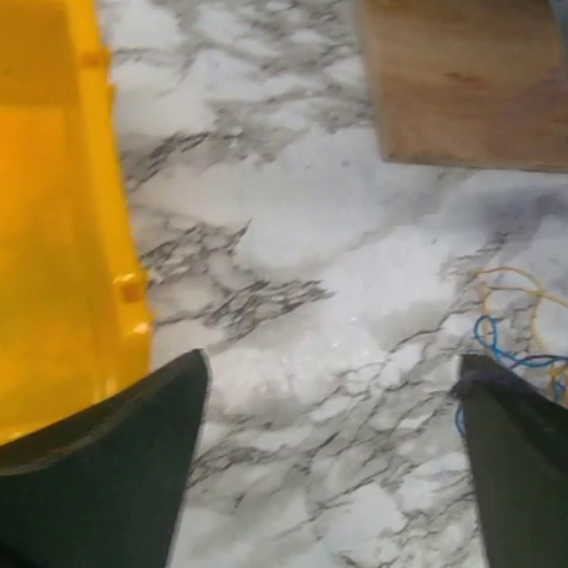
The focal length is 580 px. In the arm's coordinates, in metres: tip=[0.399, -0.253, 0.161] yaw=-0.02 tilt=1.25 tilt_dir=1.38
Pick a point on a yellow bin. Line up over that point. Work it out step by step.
Yellow bin: pixel (18, 319)
Where the gripper would land: (214, 427)
Offset right in the picture ≈ -0.087 m
Offset up in the picture ≈ 0.040 m
Picture right, in the arm's axes = (cos(yaw), sin(yaw)) = (cos(-0.02), sin(-0.02)) = (1.000, -0.020)
Picture up, in the arm's axes = (-sin(yaw), cos(yaw)) = (0.020, 1.000)
Move = offset right × picture right + offset up × picture up = -0.087 × (1.000, -0.020) + 0.040 × (0.020, 1.000) = (-0.086, 0.042) m
Target = tip + move = (0.399, -0.253) + (-0.086, 0.042) = (0.313, -0.211) m
Length of the move = √((-0.086)² + 0.042²) = 0.096 m
Lined up before moving (within 0.02 m)? 0.096 ≥ 0.02, so no
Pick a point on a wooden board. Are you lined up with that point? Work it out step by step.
Wooden board: pixel (472, 90)
Where the gripper would land: (214, 427)
Offset right in the picture ≈ 0.149 m
Offset up in the picture ≈ 0.227 m
Picture right, in the arm's axes = (cos(yaw), sin(yaw)) = (cos(-0.02), sin(-0.02)) = (1.000, -0.020)
Picture up, in the arm's axes = (-sin(yaw), cos(yaw)) = (0.020, 1.000)
Move = offset right × picture right + offset up × picture up = 0.149 × (1.000, -0.020) + 0.227 × (0.020, 1.000) = (0.154, 0.224) m
Target = tip + move = (0.399, -0.253) + (0.154, 0.224) = (0.553, -0.029) m
Length of the move = √(0.154² + 0.224²) = 0.272 m
Lined up (within 0.02 m)? 0.272 ≥ 0.02, so no
